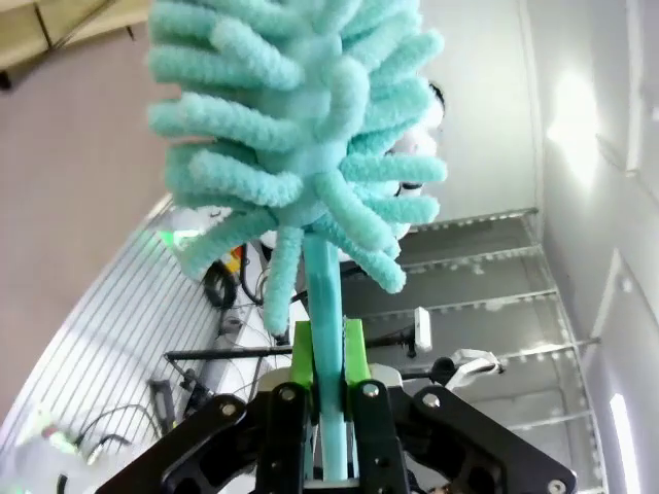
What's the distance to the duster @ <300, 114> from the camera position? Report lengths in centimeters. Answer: About 9.3 centimeters.
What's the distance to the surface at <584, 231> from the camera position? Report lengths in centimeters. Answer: About 250.5 centimeters.
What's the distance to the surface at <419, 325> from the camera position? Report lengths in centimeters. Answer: About 62.5 centimeters.
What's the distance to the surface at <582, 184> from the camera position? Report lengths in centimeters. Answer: About 238.7 centimeters.
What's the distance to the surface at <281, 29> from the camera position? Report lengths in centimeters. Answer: About 8.3 centimeters.
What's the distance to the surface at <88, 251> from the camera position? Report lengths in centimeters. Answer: About 60.4 centimeters.
